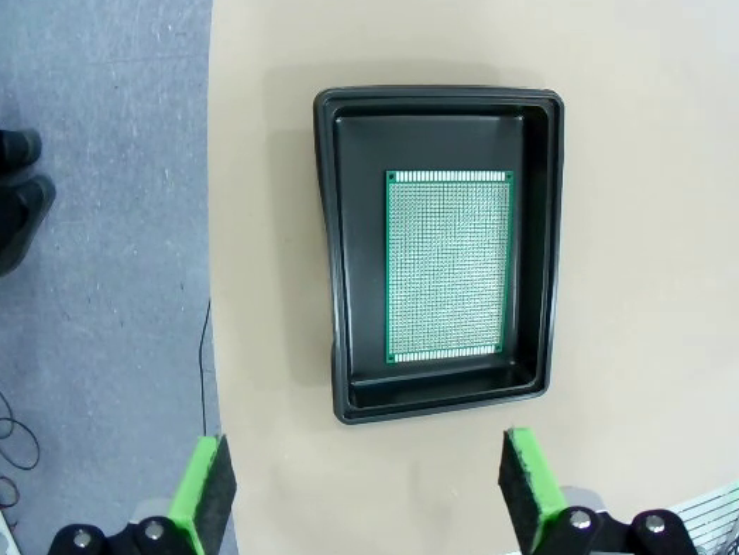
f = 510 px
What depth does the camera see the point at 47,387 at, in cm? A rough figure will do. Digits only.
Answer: 112
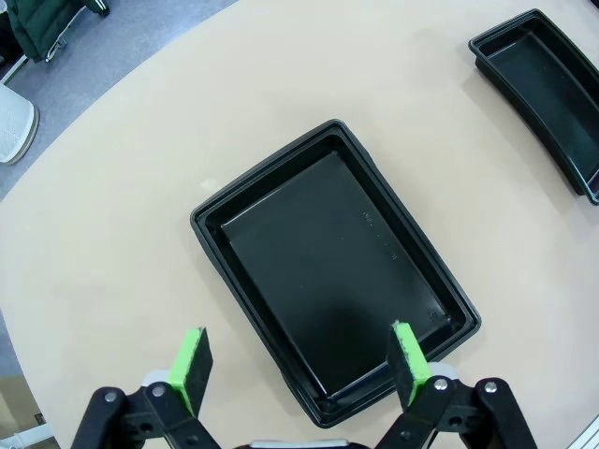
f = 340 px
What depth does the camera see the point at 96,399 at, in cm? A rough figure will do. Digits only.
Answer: 8
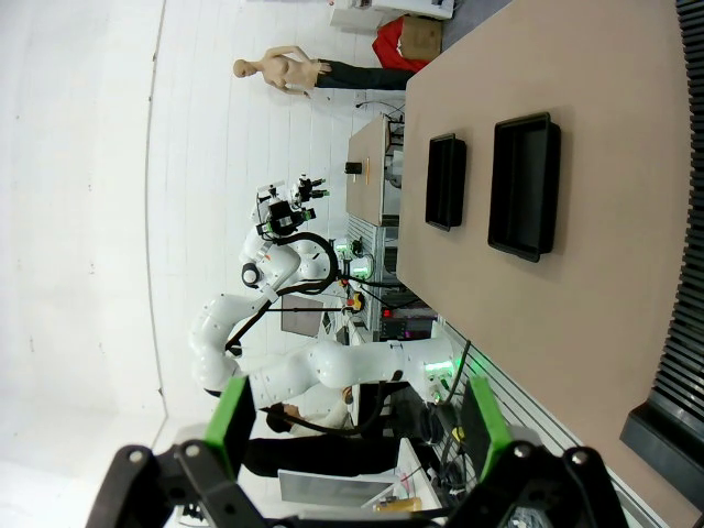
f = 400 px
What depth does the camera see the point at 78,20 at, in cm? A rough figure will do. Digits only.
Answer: 245
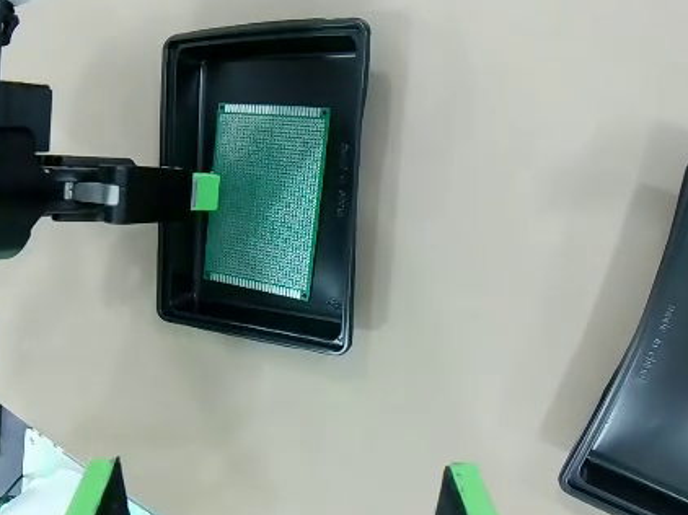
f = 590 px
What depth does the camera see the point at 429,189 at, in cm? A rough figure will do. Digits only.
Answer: 33
